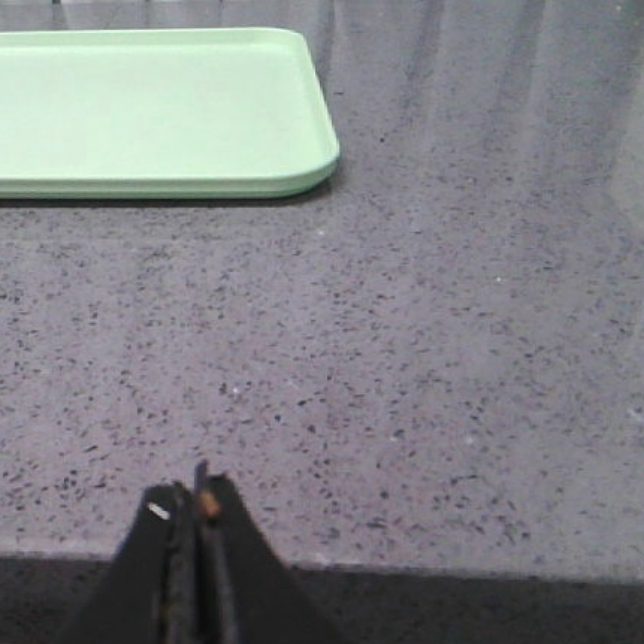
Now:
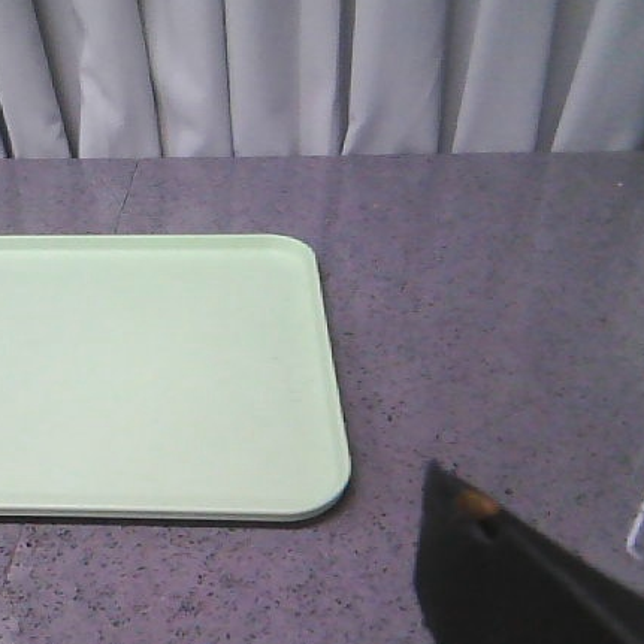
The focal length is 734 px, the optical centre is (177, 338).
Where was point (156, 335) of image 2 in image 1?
[134, 94]
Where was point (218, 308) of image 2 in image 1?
[202, 79]
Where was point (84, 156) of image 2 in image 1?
[65, 3]
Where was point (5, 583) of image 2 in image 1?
out of view
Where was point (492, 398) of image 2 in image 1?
[491, 126]
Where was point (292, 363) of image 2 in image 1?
[278, 108]
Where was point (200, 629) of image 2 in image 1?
[174, 267]
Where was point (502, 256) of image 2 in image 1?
[500, 48]
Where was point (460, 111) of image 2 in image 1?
out of view
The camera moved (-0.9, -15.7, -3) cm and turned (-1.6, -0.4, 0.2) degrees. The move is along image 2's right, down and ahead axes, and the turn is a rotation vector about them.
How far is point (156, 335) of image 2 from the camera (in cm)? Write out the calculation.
Same point in image 1: (134, 94)
Lens distortion: small
Without the rotation = (134, 94) rotated by (1.6, 0.4, -0.2) degrees = (138, 71)
Disparity in y = 71 - 335 = -264 px
Pixels from centre = 71 - 338 = -267 px
Depth = (focal length × move down - pixels from centre × move ahead) / disparity = (734 × (-15.7) - (-267) × (-3)) / (-264) = (-11523.8 - 801) / (-264) = -12324.8 / (-264) = 46.7 cm
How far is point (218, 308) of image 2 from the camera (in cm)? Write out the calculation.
Same point in image 1: (202, 79)
Lens distortion: small
Without the rotation = (202, 79) rotated by (1.6, 0.4, -0.2) degrees = (206, 56)
Disparity in y = 56 - 308 = -252 px
Pixels from centre = 56 - 338 = -282 px
Depth = (focal length × move down - pixels from centre × move ahead) / disparity = (734 × (-15.7) - (-282) × (-3)) / (-252) = (-11523.8 - 846) / (-252) = -12369.8 / (-252) = 49.1 cm
